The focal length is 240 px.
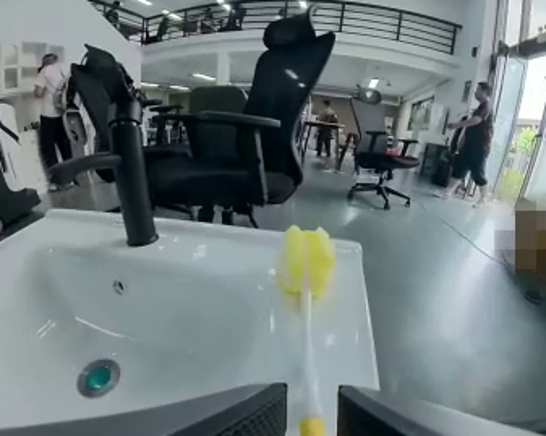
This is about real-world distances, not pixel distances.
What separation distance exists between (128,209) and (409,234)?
1.82 meters

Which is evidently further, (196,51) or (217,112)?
(196,51)

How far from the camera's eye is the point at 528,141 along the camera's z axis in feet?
7.39

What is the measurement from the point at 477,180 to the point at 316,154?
9.405 ft

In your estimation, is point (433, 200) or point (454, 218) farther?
point (433, 200)

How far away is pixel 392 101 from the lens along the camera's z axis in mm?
5964

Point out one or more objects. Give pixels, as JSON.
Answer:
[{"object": "brush", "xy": [307, 341]}]

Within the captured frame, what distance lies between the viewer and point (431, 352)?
0.68 m

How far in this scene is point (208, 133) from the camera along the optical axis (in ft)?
4.07

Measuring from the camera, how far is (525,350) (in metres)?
0.60

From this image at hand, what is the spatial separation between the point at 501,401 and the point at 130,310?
1056 mm

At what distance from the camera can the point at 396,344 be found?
2.417 feet

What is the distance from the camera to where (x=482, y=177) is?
9.792 feet

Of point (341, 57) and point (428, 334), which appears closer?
point (428, 334)

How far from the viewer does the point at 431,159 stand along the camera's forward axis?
174.78 inches

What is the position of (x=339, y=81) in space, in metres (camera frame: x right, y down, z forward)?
(1.546, -3.471, 5.804)

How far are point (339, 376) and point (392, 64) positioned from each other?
242.47 inches

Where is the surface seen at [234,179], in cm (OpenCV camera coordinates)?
(-12.6, -12.7, 81.0)
